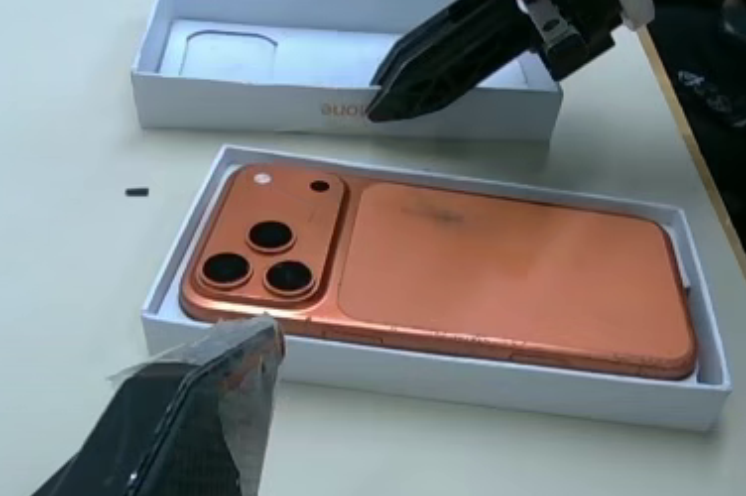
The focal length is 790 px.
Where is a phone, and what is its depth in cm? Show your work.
Pixel: (348, 256)
Edges: (200, 237), (688, 306)
Span in the image = √((688 - 200)² + (306 - 237)²) = 493 px
Real span ≈ 16.4 cm
Depth = focal length × real span / span in the image = 790 × 16.4 / 493 = 26.3 cm
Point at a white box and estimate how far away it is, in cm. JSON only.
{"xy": [691, 403], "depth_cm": 23.4}
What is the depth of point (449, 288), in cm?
25.3
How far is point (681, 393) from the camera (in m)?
0.23
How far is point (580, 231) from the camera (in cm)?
28.6
